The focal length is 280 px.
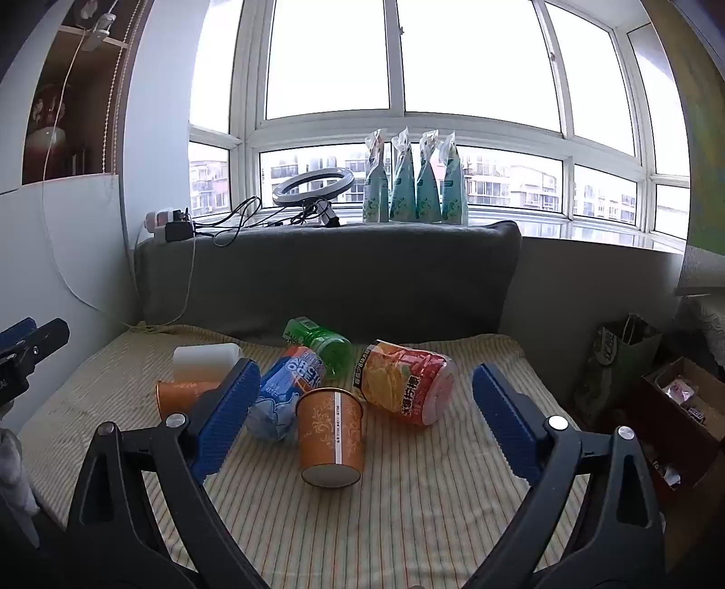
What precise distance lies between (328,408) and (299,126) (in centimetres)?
121.4

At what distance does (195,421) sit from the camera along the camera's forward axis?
65 millimetres

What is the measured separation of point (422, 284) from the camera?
0.486 metres

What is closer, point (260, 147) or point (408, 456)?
point (408, 456)

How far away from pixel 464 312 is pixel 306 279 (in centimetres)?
29.6

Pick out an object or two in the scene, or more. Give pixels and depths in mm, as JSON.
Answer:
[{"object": "blue bottle", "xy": [283, 394], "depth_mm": 275}]

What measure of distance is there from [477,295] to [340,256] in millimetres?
257

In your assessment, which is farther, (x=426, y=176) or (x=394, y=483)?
(x=426, y=176)

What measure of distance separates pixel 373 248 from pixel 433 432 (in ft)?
1.018

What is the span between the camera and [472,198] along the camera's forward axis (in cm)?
117.8

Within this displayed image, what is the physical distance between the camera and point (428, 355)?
0.288m

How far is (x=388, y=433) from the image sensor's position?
282mm

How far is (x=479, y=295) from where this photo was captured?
1.589 ft

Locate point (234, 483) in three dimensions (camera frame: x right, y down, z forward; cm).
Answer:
(-12.8, 19.5, 20.5)

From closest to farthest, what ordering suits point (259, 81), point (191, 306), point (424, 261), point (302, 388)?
point (302, 388) < point (424, 261) < point (191, 306) < point (259, 81)

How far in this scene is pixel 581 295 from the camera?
47.0 centimetres

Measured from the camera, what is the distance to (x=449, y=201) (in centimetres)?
61.4

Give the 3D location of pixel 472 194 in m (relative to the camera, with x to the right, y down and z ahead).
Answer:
(0.502, -0.428, 1.172)
